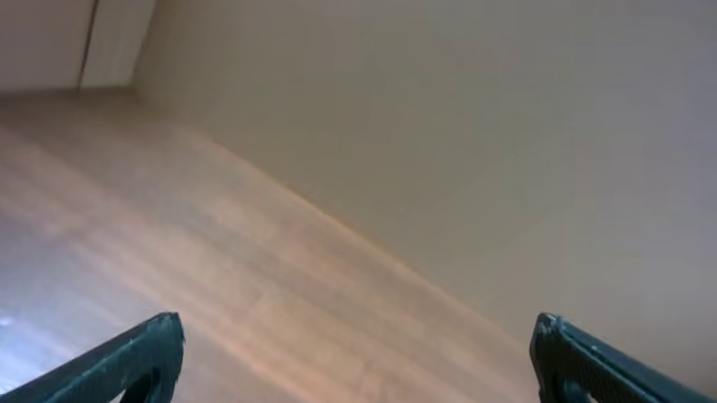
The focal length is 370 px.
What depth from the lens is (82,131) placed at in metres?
0.539

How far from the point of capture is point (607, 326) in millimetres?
700

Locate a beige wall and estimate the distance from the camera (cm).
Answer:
(449, 112), 61.7 cm

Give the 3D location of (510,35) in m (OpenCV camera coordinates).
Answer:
(0.232, -0.259, 0.558)

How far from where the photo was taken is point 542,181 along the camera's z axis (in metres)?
0.626

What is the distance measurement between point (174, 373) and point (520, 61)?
0.622 metres

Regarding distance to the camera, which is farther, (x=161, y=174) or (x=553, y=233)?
(x=553, y=233)

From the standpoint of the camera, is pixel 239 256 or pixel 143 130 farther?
pixel 143 130

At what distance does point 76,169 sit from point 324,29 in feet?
1.383

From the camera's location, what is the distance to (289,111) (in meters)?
0.674

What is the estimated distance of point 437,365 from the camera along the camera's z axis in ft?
1.802

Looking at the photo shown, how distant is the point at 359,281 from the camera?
2.015 feet

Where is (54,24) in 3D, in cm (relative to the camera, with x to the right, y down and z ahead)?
(-44.6, -26.1, 52.6)

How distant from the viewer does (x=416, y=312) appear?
0.628 m

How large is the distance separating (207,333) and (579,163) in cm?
60.8

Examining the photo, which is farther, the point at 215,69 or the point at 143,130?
the point at 215,69

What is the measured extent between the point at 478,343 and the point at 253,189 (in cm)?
49.8

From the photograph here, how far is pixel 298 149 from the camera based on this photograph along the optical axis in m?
0.698
